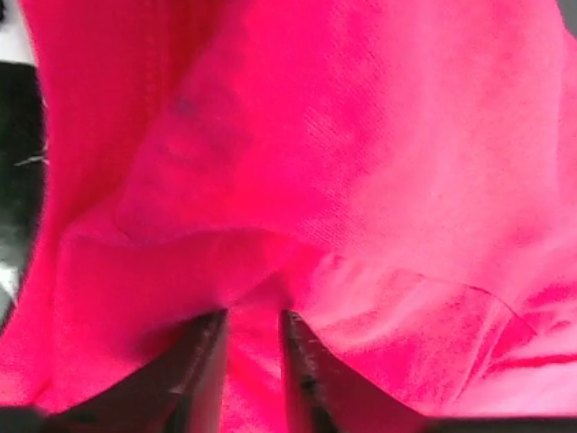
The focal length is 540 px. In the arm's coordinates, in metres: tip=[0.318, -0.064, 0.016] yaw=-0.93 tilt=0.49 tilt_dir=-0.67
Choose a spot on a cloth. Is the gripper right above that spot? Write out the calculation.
Cloth: pixel (343, 121)
Where the gripper would land: (248, 322)
Offset right in the image ≈ 0.018 m
Offset up in the image ≈ 0.061 m
Image right, in the arm's axes = (cos(yaw), sin(yaw)) = (cos(-0.93), sin(-0.93)) = (0.598, -0.802)
Image up, in the arm's axes = (-sin(yaw), cos(yaw)) = (0.802, 0.598)
Move = offset right · image right + offset up · image up = 0.018 · (0.598, -0.802) + 0.061 · (0.802, 0.598) = (0.060, 0.022) m
New position = tip + move = (0.318, -0.064) + (0.060, 0.022) = (0.378, -0.042) m
Length of the move = √(0.060² + 0.022²) = 0.064 m
Lined up (within 0.02 m)? 0.064 ≥ 0.02, so no
